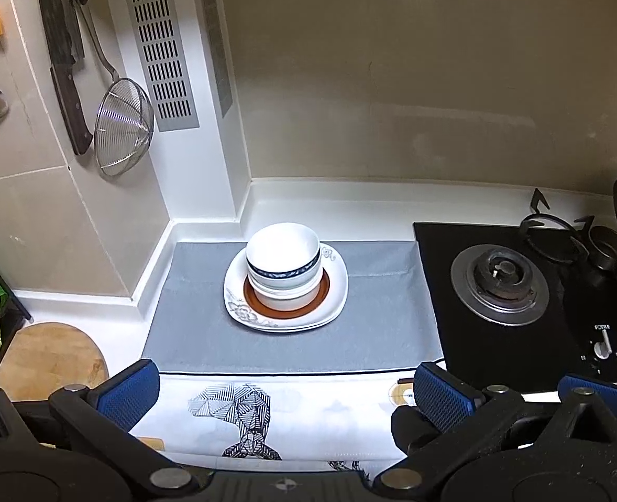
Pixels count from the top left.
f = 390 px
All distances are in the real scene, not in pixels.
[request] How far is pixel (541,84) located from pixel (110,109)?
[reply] Between pixel (541,84) and pixel (110,109), the distance is 32.2in.
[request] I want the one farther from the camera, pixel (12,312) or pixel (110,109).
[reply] Comparing pixel (12,312) with pixel (110,109), the object at greater depth is pixel (12,312).
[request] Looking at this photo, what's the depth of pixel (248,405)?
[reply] The range from the camera to pixel (248,405) is 21.2in.
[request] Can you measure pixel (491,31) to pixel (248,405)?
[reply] A straight line from pixel (491,31) to pixel (248,405) would be 31.5in long.
